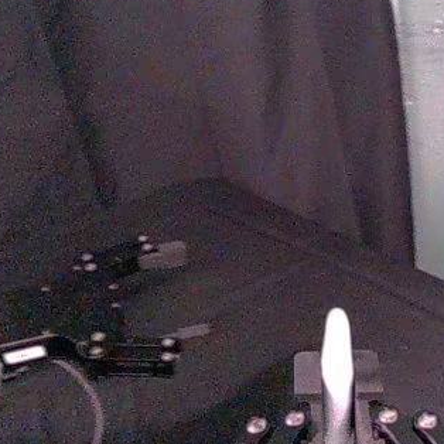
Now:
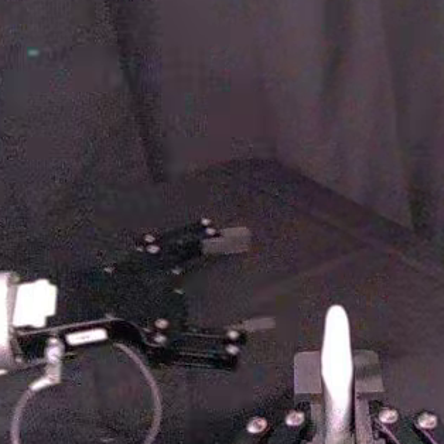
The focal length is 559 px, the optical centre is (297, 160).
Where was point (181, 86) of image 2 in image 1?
[125, 111]
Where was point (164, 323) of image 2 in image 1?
[101, 336]
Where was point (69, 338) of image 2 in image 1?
[7, 357]
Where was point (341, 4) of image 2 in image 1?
[279, 26]
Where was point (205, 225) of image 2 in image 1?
[142, 241]
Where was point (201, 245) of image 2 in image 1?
[138, 260]
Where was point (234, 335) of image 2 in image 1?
[169, 343]
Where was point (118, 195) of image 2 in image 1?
[65, 222]
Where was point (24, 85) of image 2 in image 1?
out of view
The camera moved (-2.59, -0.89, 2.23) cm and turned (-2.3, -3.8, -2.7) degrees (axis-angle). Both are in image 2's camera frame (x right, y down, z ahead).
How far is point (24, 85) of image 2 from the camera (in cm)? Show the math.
Match in image 1: out of view, so can't triangulate
Estimated depth ≈ 69.0 cm
